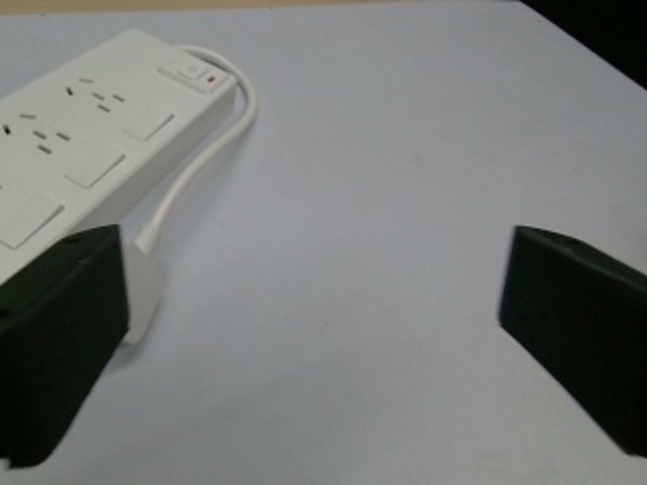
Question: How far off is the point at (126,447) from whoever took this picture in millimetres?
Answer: About 164mm.

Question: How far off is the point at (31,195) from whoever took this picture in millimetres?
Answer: About 190mm.

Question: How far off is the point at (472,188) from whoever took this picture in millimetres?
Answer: About 332mm.

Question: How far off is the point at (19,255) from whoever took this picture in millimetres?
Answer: About 171mm.

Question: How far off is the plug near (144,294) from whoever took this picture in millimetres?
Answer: About 187mm.

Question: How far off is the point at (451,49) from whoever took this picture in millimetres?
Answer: About 469mm.

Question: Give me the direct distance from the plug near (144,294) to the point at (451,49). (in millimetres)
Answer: About 417mm.

